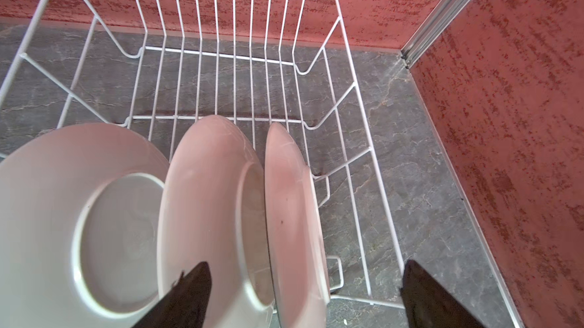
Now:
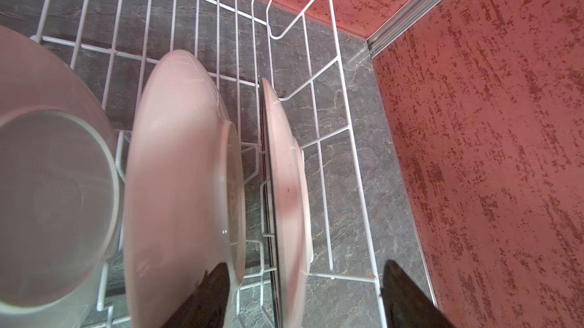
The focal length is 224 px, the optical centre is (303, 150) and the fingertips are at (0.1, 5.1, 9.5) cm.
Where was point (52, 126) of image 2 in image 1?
[133, 183]
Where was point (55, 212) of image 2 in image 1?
[137, 243]
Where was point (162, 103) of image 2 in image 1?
[189, 164]
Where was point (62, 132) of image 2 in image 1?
[140, 186]
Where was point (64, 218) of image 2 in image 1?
[142, 248]
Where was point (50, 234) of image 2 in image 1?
[134, 260]
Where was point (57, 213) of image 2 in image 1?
[138, 244]
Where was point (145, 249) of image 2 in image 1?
[174, 266]
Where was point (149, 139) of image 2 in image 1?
[177, 190]
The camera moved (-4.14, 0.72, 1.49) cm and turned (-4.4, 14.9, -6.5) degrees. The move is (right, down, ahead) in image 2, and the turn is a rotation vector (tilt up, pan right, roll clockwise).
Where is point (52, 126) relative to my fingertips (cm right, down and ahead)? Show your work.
Match in image 1: (133, 183)
Lens distortion: small
With the camera's turn undone = (133, 183) rotated by (4.4, -14.9, 6.5) degrees = (14, 144)
Parallax in x = 14 - 52 = -38 px
Pixels from centre = 14 - 303 = -289 px
Depth = (focal length * move right - pixels from centre * move ahead) / parallax = (224 * (-4.14) - (-289) * 1.49) / (-38) = (-927.36 - (-430.61)) / (-38) = -496.75 / (-38) = 13.1 cm
Right of the camera ~ -14.8 cm
Down from the camera ~ -1.3 cm
Offset = (right, down, depth) - fingertips = (-14.8, -1.3, 13.1) - (0.1, 5.1, 9.5) = (-14.9, -6.4, 3.6) cm
Would the fingertips close on that exact spot? no
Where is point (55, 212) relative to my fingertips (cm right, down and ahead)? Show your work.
Match in image 1: (137, 243)
Lens distortion: small
With the camera's turn undone = (137, 243) rotated by (4.4, -14.9, 6.5) degrees = (18, 219)
Parallax in x = 18 - 55 = -37 px
Pixels from centre = 18 - 303 = -285 px
Depth = (focal length * move right - pixels from centre * move ahead) / parallax = (224 * (-4.14) - (-285) * 1.49) / (-37) = (-927.36 - (-424.65)) / (-37) = -502.71 / (-37) = 13.6 cm
Right of the camera ~ -15.1 cm
Down from the camera ~ 3.5 cm
Offset = (right, down, depth) - fingertips = (-15.1, 3.5, 13.6) - (0.1, 5.1, 9.5) = (-15.2, -1.6, 4.1) cm
Would the fingertips close on that exact spot? no
